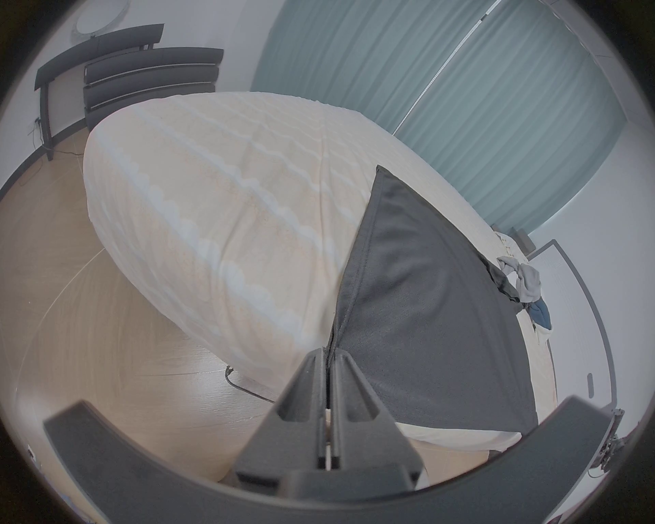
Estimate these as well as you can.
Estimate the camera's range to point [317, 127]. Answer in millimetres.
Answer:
363 mm
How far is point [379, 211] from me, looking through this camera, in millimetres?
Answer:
237 mm
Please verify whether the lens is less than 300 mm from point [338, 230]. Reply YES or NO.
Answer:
YES
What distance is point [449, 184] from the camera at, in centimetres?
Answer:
101.8 cm
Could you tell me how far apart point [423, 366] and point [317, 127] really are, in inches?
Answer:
19.3 in
